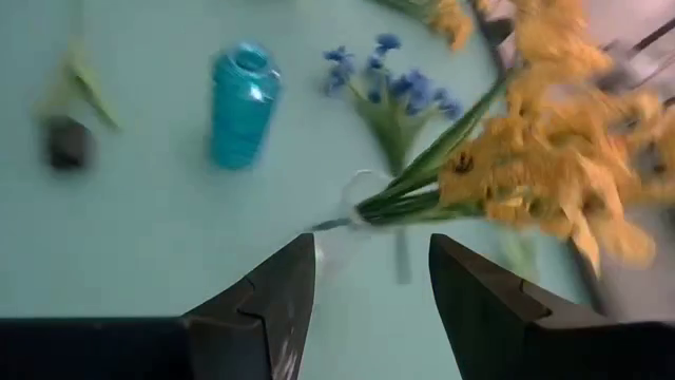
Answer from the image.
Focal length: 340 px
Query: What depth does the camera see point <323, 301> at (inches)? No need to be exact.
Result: 13 inches
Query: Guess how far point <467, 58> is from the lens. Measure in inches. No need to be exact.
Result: 23 inches
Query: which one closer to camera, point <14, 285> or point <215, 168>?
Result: point <14, 285>
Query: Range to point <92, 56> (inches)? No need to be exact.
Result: 14 inches
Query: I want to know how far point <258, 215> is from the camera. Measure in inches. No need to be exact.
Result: 14 inches
